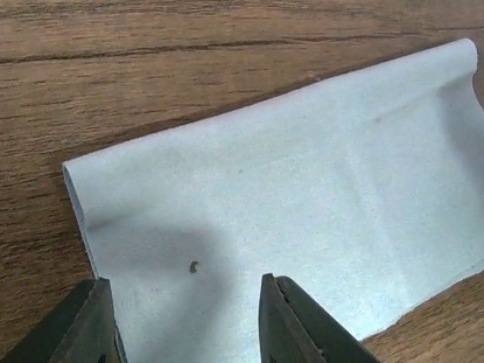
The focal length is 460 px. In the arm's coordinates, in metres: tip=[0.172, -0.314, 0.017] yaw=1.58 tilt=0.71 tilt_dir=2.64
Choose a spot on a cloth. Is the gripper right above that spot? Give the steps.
Cloth: pixel (357, 186)
Where the gripper would land: (172, 298)
Error right in the picture ≈ 0.055 m
Error up in the picture ≈ 0.025 m
Picture right, in the arm's axes = (cos(yaw), sin(yaw)) = (cos(1.58), sin(1.58)) = (-0.009, 1.000)
Picture up, in the arm's axes = (-sin(yaw), cos(yaw)) = (-1.000, -0.009)
Move = error right × picture right + error up × picture up = 0.055 × (-0.009, 1.000) + 0.025 × (-1.000, -0.009) = (-0.025, 0.055) m
Goal = tip + move = (0.172, -0.314) + (-0.025, 0.055) = (0.147, -0.259) m
Length of the move = √((-0.025)² + 0.055²) = 0.060 m
Lined up (within 0.02 m)? 0.060 ≥ 0.02, so no
